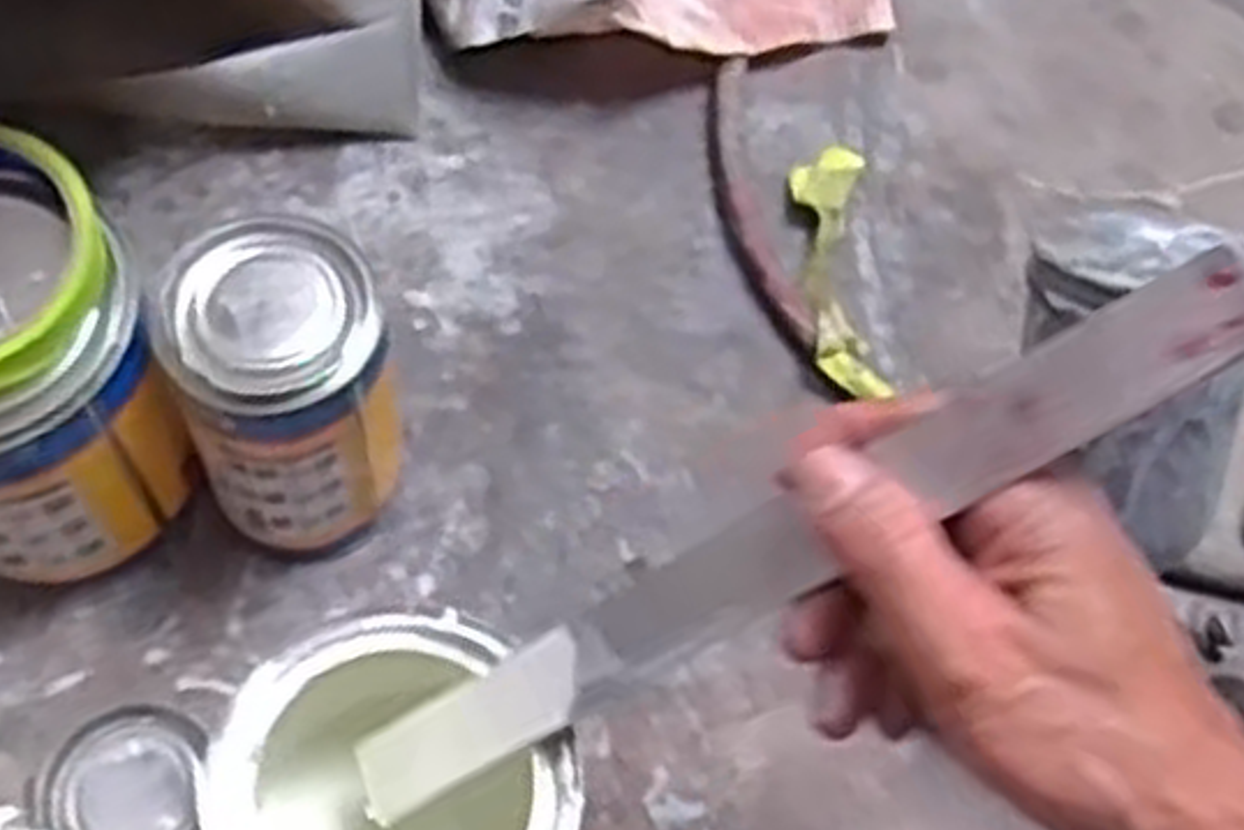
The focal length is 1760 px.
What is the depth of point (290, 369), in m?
0.592
